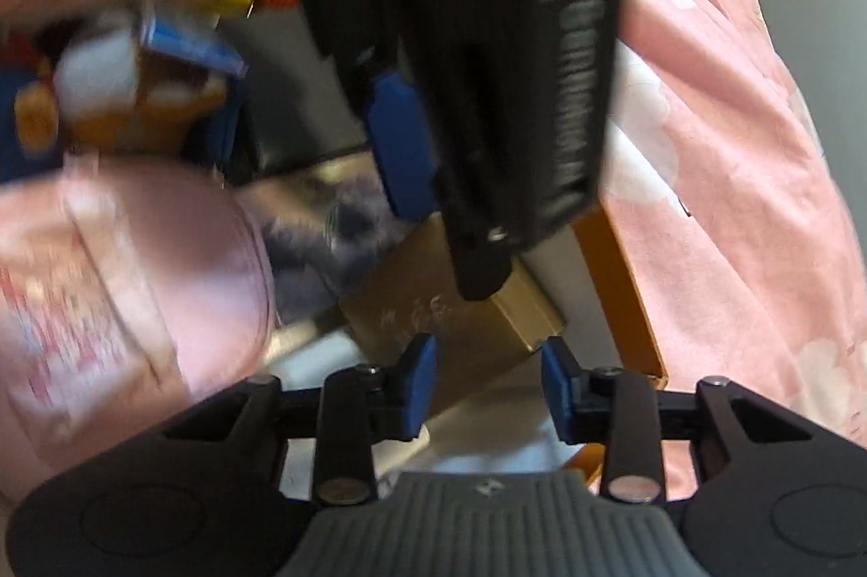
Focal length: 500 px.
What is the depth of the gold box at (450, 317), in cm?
17.0
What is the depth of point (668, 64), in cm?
32.0
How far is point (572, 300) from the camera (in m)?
0.175
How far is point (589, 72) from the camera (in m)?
0.063
